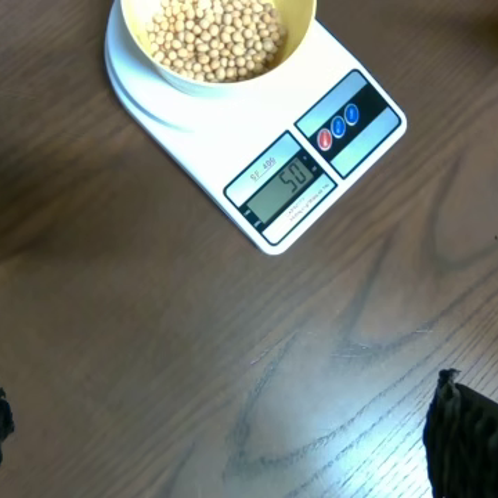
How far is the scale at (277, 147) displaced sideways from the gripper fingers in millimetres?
41 millimeters right
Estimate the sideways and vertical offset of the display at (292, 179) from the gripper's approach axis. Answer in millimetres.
52 millimeters right / 26 millimeters down
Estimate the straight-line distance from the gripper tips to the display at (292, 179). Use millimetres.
253 millimeters
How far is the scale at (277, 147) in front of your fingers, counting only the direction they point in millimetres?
256 millimeters
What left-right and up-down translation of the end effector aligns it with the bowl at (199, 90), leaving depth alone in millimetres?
13 millimeters left / 38 millimeters up
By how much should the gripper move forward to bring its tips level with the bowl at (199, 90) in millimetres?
225 millimeters
